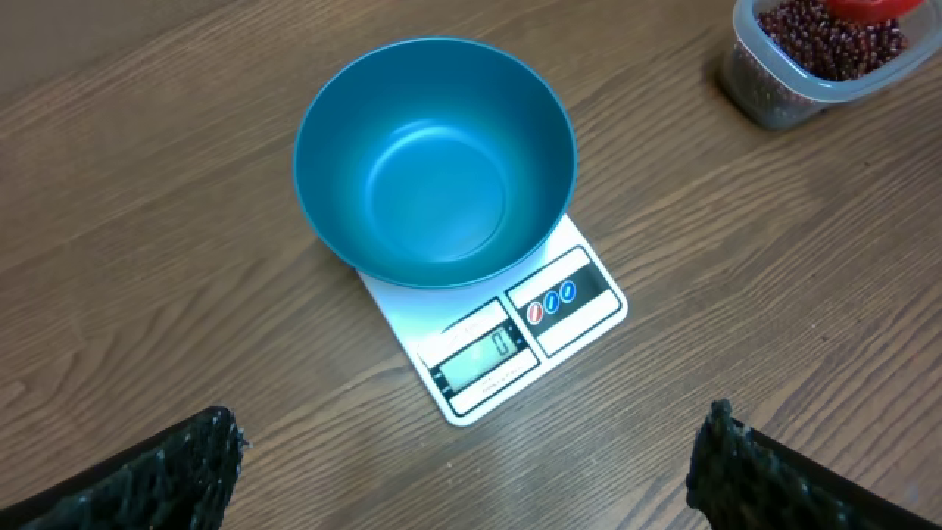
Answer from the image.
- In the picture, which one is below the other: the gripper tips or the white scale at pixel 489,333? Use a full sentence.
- The gripper tips appear below the white scale at pixel 489,333 in the picture.
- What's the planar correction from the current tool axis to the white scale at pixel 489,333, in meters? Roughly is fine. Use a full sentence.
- The alignment correction needed for the white scale at pixel 489,333 in the tool frame is 0.01 meters to the right and 0.12 meters down.
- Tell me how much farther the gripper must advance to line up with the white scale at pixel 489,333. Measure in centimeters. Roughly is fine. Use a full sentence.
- Along the gripper's pointing direction, the white scale at pixel 489,333 lies ahead of the fingertips by 21 centimeters.
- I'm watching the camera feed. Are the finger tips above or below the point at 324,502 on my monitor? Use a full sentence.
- In the photo, the finger tips are above the point at 324,502.
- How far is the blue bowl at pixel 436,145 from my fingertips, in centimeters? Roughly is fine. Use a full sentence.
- From the end effector fingertips to the blue bowl at pixel 436,145 it is 29 centimeters.
